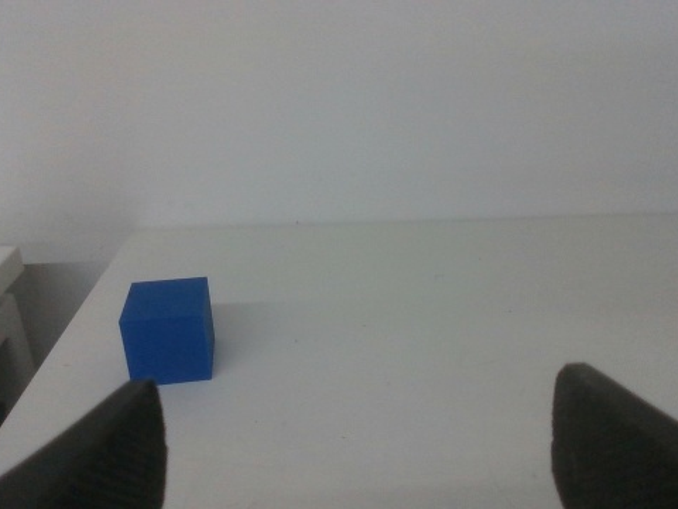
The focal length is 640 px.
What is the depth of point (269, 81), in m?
0.59
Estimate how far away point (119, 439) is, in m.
0.10
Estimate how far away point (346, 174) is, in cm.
63.5
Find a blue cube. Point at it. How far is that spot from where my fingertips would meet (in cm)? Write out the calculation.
Where the fingertips would meet: pixel (370, 411), depth ~ 11.9 cm
Blue cube: pixel (165, 317), depth ~ 39.6 cm
Forward = object depth - fingertip depth = 39.6 - 11.9 = 27.7 cm
Right of the fingertips ~ -11.8 cm
Down from the fingertips ~ 0.8 cm
Distance = sqrt(forward**2 + right**2 + down**2) = sqrt(27.7**2 + (-11.8)**2 + 0.8**2) = 30.1 cm
